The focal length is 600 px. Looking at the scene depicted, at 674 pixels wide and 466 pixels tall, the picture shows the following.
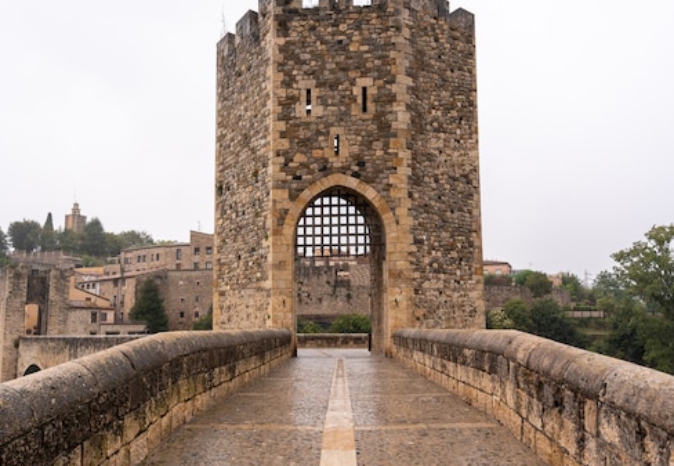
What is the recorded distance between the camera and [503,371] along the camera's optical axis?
4.74 m

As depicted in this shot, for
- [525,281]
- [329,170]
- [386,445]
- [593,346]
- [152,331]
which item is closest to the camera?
[386,445]

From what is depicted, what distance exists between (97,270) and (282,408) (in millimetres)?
72863

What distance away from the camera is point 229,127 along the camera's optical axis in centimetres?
1427

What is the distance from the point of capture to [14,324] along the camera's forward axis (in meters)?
36.2

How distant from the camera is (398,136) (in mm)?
12668

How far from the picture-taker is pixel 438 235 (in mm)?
13125

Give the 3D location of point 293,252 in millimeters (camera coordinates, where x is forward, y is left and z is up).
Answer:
(12671, 930, -408)

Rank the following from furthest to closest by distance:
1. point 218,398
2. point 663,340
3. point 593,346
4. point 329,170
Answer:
point 593,346, point 663,340, point 329,170, point 218,398

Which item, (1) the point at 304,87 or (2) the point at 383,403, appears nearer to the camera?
(2) the point at 383,403

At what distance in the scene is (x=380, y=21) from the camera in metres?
12.9

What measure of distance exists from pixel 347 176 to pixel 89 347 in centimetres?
1778

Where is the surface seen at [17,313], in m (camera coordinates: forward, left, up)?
(36.57, 20.15, -5.05)

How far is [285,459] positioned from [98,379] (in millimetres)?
1325

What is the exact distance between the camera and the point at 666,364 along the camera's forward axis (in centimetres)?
3250

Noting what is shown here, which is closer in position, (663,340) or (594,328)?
(663,340)

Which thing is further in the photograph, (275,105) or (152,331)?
(152,331)

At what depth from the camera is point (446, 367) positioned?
23.2 feet

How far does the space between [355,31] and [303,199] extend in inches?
150

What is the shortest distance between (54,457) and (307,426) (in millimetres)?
2547

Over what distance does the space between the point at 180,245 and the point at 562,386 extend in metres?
64.1

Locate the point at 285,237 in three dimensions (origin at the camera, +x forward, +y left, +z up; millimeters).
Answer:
(12457, 1088, -84)

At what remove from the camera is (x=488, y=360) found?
5.24 m
